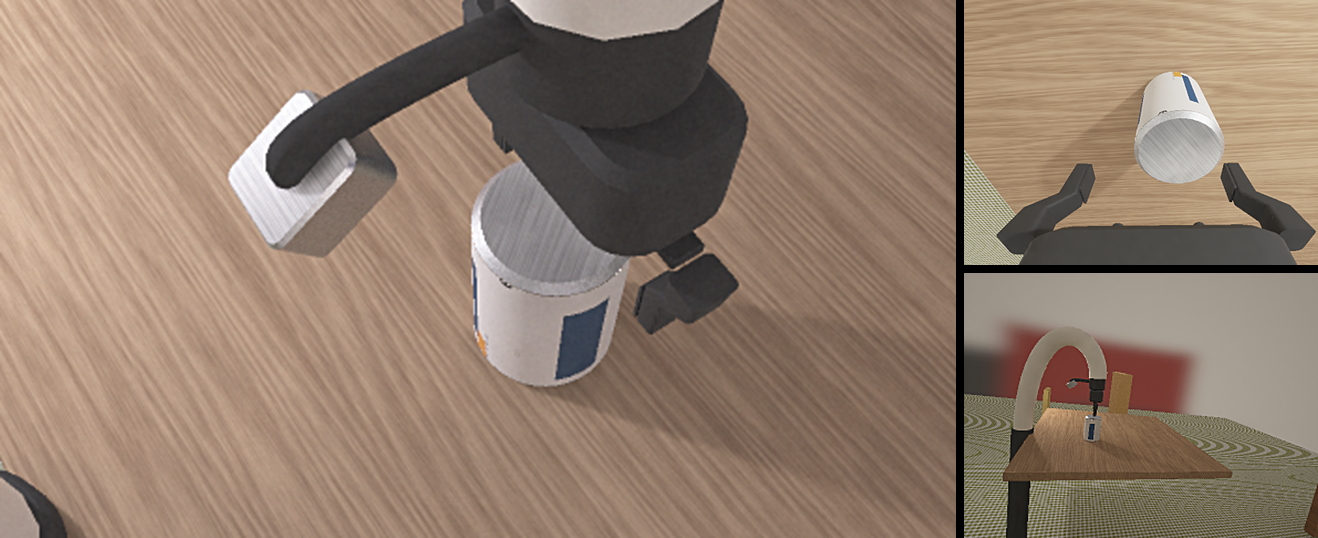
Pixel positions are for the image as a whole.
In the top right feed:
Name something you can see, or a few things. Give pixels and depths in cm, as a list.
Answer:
- can (1177,130): 14.5 cm

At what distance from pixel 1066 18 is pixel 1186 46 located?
4.88 inches

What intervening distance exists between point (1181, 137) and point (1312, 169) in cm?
28.7

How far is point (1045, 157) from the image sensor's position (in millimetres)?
316

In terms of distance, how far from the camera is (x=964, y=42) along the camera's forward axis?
9.41 inches

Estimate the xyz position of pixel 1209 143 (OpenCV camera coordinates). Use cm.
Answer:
(5.5, 1.0, 14.8)

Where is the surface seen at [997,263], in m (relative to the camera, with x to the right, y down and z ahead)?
(-1.428, 1.344, 2.071)

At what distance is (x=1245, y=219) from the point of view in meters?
0.36

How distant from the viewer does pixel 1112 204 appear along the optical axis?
1.193 feet

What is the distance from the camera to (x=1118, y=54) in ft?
0.75

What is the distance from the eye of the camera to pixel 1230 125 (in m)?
0.26

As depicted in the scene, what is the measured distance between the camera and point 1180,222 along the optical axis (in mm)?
380

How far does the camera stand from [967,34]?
0.23 m
